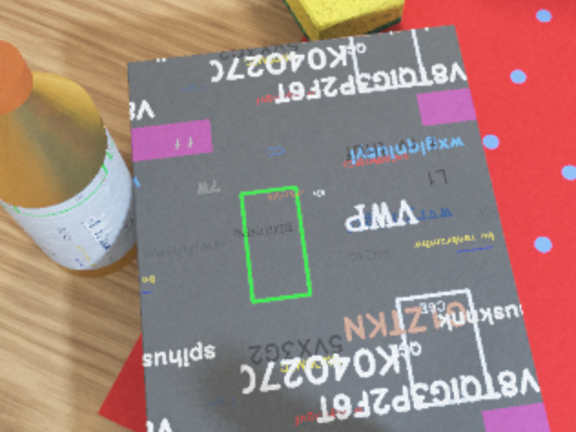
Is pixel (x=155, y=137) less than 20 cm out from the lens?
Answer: no
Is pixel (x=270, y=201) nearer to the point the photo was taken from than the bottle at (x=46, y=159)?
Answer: no
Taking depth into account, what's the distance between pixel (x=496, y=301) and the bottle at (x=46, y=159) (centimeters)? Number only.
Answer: 23.8
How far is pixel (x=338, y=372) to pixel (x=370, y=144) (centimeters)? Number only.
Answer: 13.2
